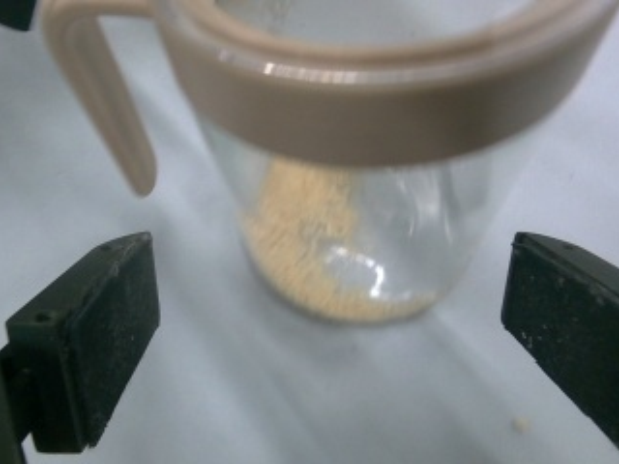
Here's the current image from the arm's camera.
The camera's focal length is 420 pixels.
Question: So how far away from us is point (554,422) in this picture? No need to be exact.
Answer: 0.11 m.

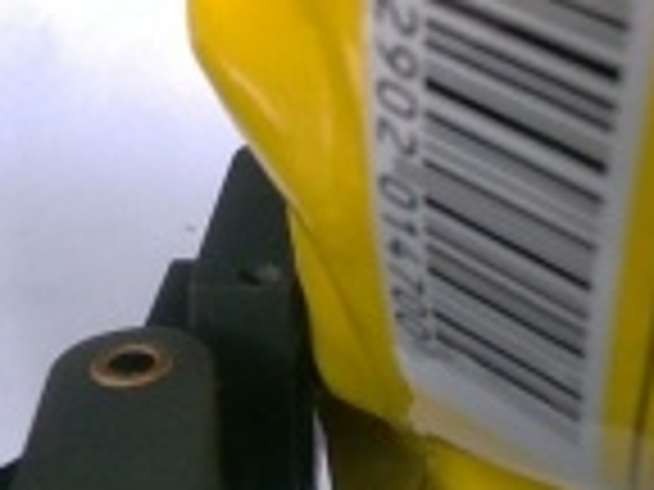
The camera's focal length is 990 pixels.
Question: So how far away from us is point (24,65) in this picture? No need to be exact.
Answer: 0.29 m.

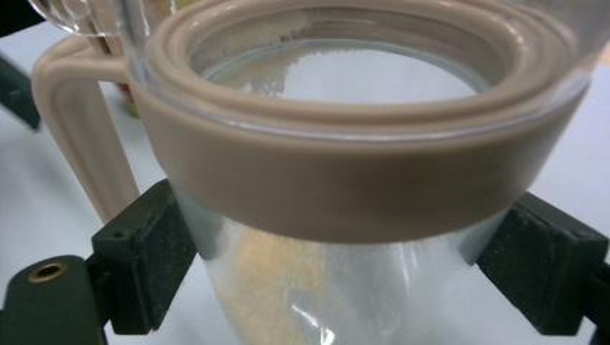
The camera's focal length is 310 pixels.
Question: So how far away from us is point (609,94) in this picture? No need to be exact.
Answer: 0.23 m.

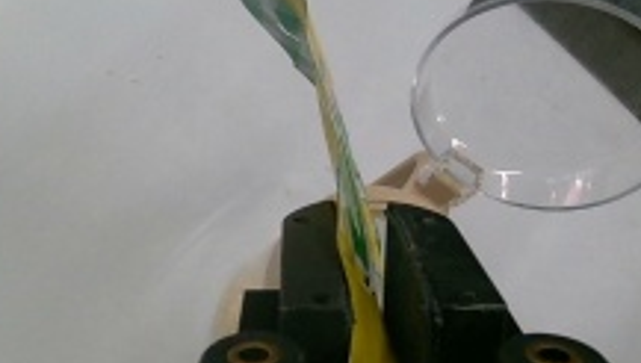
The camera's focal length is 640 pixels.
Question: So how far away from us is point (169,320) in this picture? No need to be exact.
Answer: 0.28 m.

